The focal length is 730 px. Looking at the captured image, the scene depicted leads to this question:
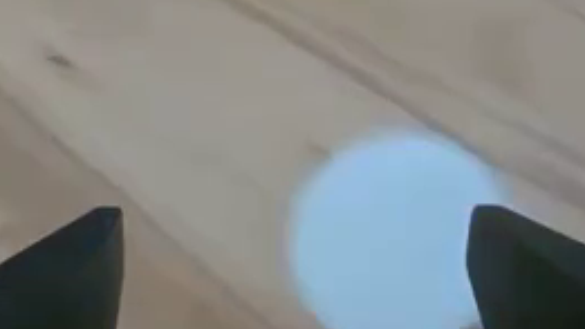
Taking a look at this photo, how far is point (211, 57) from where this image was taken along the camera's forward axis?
25.8cm

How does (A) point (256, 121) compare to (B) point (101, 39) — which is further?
(B) point (101, 39)

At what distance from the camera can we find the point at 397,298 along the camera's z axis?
14.7 centimetres

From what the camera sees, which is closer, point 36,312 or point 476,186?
point 36,312

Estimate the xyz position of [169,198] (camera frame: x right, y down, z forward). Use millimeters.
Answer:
(-42, 11, 247)

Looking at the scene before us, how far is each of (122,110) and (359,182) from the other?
13.2 centimetres

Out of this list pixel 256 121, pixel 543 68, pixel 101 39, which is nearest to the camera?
pixel 543 68

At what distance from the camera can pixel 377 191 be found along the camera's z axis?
0.157m

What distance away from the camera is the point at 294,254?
0.159 meters

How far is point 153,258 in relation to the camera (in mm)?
242

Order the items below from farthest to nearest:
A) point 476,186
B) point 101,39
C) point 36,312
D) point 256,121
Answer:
point 101,39 > point 256,121 > point 476,186 > point 36,312

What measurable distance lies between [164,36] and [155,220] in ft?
0.229

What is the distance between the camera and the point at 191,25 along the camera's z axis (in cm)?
26.5

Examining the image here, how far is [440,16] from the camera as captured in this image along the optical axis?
23.4 centimetres

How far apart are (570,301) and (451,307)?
2.39 inches

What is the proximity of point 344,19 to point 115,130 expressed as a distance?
9.1 centimetres

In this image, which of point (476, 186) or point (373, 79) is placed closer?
point (476, 186)

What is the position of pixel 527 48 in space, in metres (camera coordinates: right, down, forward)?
(0.070, -0.035, 0.222)

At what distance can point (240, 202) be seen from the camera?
9.38 inches

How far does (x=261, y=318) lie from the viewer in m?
0.225

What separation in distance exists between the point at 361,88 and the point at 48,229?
0.122m

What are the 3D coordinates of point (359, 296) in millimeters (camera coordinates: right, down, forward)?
(13, 26, 150)
